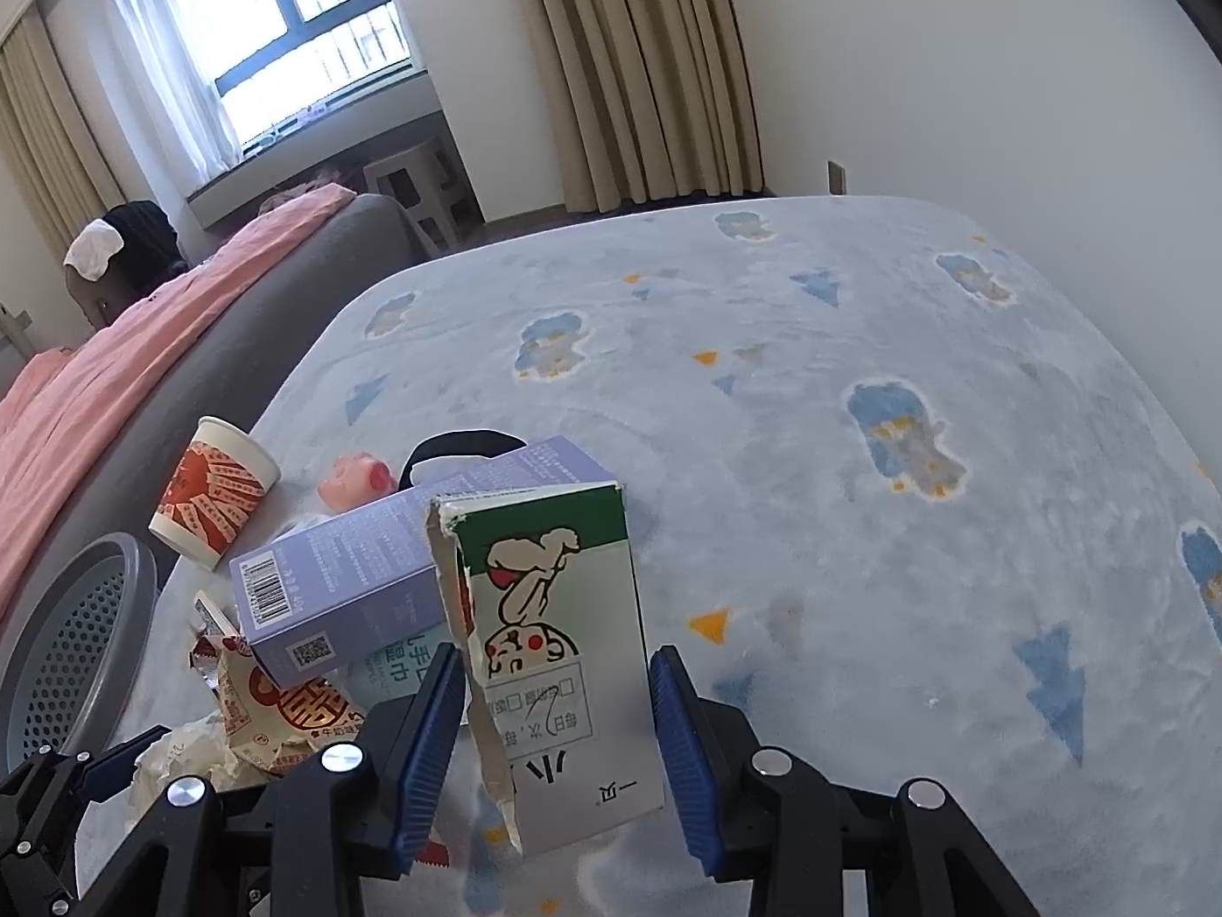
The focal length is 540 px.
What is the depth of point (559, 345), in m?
0.350
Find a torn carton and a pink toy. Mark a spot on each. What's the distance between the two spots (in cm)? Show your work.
Torn carton: at (539, 595), depth ≈ 10.2 cm
Pink toy: at (360, 480), depth ≈ 26.5 cm
Difference across the image ≈ 10.5 cm
Depth difference = 26.5 - 10.2 = 16.3 cm
Total distance = √(difference across the image² + depth difference²) = √(10.5² + 16.3²) = 19.4 cm
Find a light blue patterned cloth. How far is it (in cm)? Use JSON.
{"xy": [923, 532], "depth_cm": 18.9}
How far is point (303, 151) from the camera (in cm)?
174.1
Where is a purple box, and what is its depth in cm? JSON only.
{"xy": [345, 587], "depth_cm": 16.8}
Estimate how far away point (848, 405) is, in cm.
24.6
